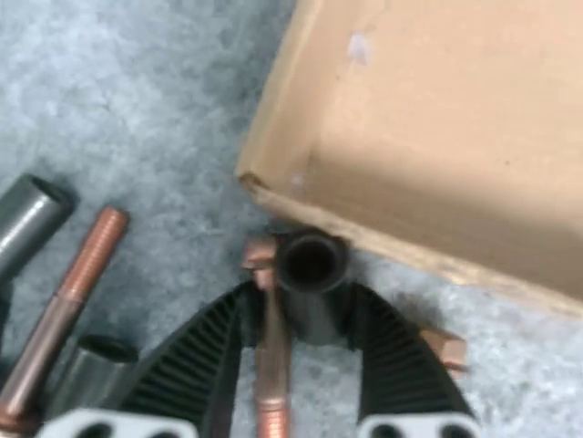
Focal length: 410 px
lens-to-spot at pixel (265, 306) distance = 11.5 cm
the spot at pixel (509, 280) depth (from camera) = 7.7 cm
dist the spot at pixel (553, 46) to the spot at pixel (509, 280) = 9.4 cm
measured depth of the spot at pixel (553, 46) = 13.0 cm
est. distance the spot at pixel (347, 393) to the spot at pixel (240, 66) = 10.8 cm
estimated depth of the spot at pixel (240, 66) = 13.7 cm
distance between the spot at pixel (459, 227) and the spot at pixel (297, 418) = 7.4 cm
